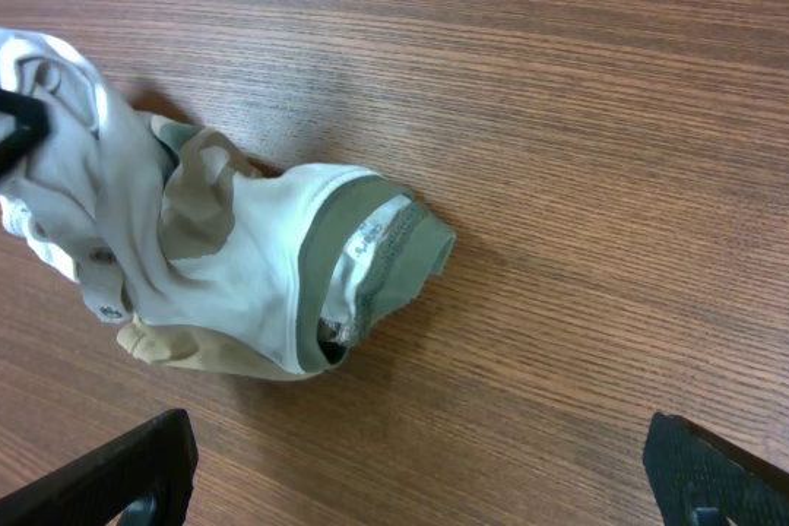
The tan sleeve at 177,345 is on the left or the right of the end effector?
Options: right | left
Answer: left
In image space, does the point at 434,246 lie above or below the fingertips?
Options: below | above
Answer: above
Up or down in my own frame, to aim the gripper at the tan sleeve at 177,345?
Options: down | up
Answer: down
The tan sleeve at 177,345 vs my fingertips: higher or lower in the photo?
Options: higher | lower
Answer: higher
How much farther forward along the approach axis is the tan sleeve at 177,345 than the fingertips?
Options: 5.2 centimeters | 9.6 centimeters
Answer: 9.6 centimeters
